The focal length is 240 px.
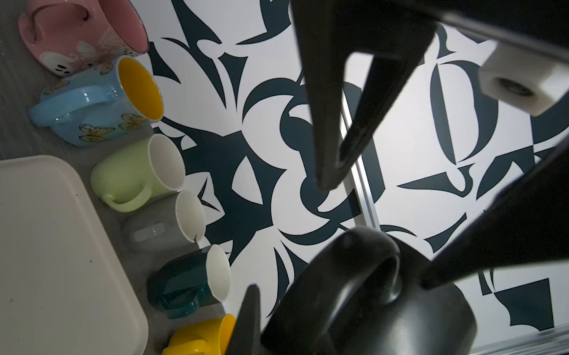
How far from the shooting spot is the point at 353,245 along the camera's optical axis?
0.082 meters

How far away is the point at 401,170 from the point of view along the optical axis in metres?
0.565

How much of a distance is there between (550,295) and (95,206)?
1.011 m

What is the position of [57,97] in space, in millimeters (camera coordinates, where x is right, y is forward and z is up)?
(-235, 260, 79)

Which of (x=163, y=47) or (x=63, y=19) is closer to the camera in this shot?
(x=63, y=19)

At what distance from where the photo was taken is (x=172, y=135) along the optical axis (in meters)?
0.575

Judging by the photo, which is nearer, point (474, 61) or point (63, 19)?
point (63, 19)

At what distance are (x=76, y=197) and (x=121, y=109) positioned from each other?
0.125 m

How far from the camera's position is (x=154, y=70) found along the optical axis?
1.797 ft

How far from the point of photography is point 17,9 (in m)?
0.321

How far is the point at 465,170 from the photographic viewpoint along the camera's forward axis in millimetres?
555

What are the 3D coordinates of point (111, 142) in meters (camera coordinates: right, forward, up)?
(-0.284, 0.412, 0.054)

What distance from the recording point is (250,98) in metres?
0.556

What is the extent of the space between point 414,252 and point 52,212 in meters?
0.377

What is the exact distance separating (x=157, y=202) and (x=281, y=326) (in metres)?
0.358

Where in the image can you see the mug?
[374,321]

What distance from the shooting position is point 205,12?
522mm
